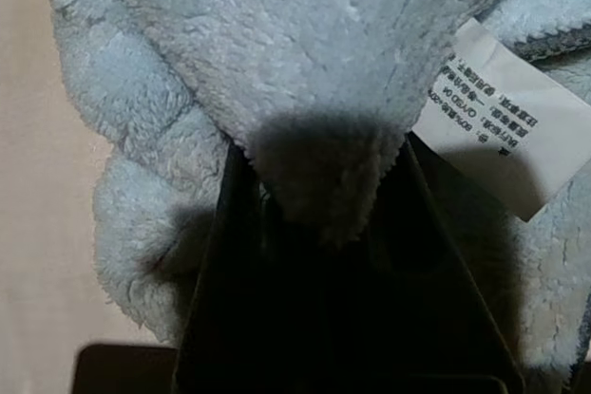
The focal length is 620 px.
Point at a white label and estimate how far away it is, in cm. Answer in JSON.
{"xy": [506, 124], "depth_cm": 11.5}
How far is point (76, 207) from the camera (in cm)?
13.3
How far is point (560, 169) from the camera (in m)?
0.115
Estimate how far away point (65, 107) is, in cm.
13.7
